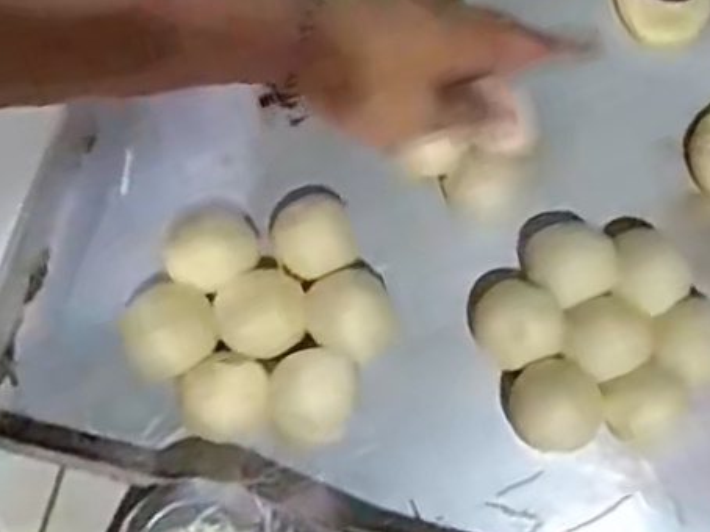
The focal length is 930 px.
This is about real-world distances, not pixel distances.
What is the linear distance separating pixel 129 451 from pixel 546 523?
0.215m

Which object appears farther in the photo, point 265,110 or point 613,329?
point 265,110

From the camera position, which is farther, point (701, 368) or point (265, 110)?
point (265, 110)

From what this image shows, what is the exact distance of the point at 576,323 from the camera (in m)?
0.466

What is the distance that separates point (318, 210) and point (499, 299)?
0.340 feet

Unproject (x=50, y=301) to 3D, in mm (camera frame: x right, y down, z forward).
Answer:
(-159, 18, 504)

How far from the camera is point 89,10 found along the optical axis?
0.354m

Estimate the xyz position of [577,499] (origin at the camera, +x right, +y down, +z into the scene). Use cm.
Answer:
(11.2, 11.8, 46.6)

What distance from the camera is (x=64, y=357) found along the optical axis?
50.2 cm

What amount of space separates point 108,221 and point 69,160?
0.125 feet

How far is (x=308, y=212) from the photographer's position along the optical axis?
482mm

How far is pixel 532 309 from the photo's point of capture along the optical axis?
0.470 meters

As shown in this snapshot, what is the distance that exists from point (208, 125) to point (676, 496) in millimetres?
314

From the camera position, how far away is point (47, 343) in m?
0.500

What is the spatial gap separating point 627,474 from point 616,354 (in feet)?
0.201

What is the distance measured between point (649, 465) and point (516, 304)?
0.343ft

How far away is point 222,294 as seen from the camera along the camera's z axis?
48.2 centimetres

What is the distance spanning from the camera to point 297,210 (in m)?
0.483

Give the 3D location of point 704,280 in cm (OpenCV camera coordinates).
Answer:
(18.7, 0.8, 48.8)

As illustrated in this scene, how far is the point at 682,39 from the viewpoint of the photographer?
521 millimetres

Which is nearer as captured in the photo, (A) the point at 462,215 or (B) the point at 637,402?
(B) the point at 637,402
